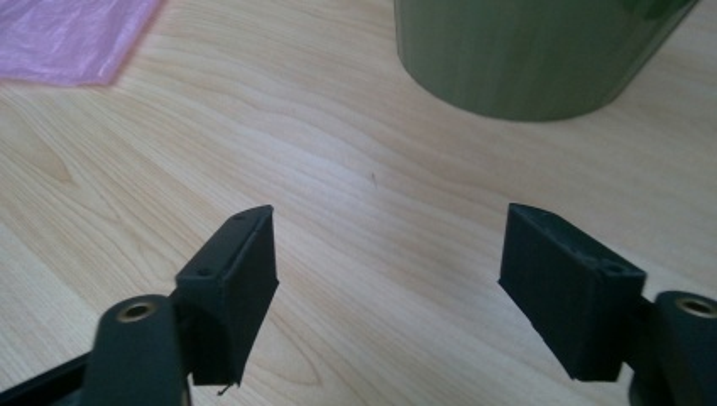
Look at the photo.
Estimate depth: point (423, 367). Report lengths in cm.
Around 15.5 cm.
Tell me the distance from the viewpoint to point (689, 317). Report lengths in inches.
Its depth is about 2.4 in.
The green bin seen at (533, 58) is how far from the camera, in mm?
182 mm, roughly.
